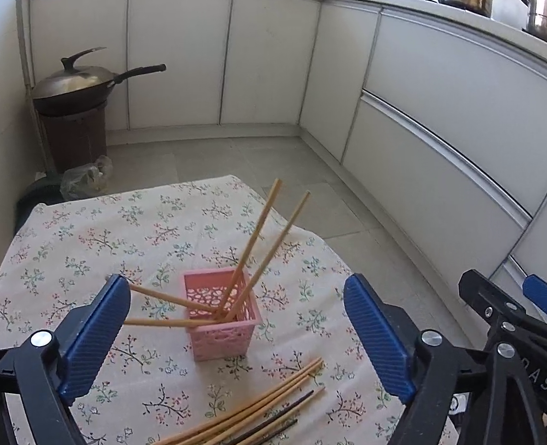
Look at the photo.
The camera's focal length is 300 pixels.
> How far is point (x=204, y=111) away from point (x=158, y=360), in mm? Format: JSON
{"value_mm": 1106}
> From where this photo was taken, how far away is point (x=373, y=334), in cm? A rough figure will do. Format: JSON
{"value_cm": 10}
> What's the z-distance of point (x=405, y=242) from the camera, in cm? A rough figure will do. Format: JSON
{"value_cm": 95}
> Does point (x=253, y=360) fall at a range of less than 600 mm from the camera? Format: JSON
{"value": true}
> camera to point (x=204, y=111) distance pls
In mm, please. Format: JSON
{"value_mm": 1197}
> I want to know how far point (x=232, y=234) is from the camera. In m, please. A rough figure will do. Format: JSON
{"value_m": 0.51}
